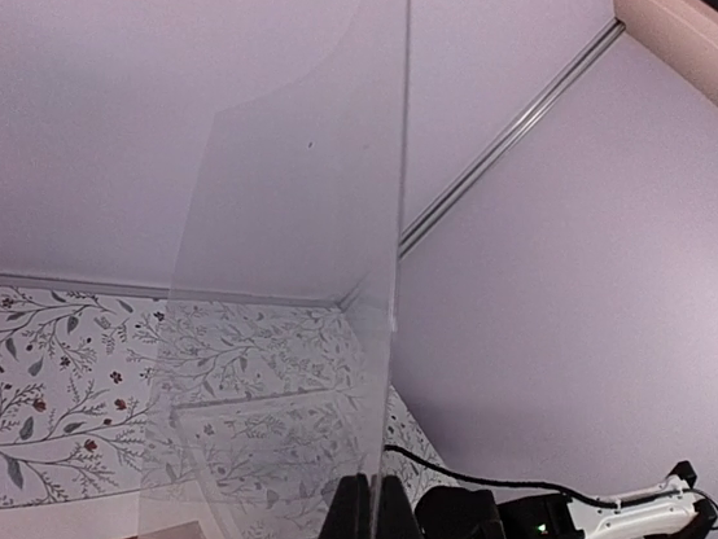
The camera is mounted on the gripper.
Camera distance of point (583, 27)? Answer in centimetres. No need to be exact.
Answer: 74cm.
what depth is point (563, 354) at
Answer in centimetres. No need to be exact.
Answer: 81cm.
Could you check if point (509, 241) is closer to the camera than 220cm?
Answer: Yes.
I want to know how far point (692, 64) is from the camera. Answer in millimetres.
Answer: 656mm.
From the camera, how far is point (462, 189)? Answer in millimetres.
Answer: 953mm.
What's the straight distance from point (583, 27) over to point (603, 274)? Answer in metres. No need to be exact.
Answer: 0.51m.
